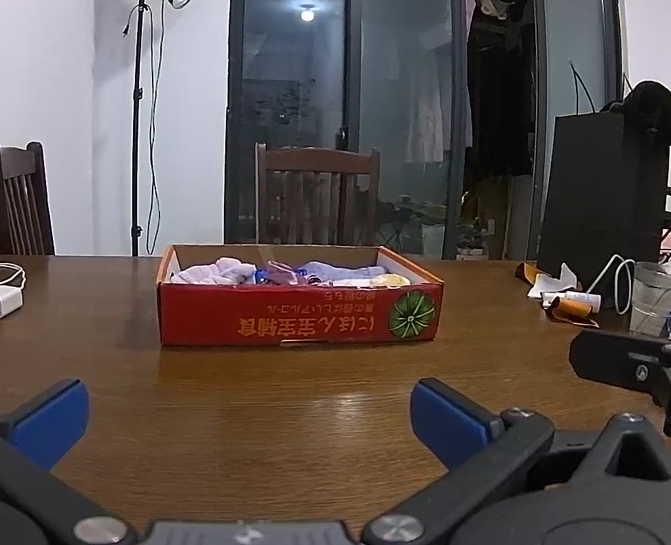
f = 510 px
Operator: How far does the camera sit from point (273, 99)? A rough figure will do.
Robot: 2.2m
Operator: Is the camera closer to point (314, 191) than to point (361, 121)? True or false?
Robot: true
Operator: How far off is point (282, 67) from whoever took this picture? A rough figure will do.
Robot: 2.2m
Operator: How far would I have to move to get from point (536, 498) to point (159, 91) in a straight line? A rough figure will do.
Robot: 2.2m
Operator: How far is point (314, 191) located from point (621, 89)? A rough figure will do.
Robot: 2.2m
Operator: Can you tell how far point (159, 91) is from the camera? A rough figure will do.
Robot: 2.0m
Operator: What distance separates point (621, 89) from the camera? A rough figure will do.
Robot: 2.6m
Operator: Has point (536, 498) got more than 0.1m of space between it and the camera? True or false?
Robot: false
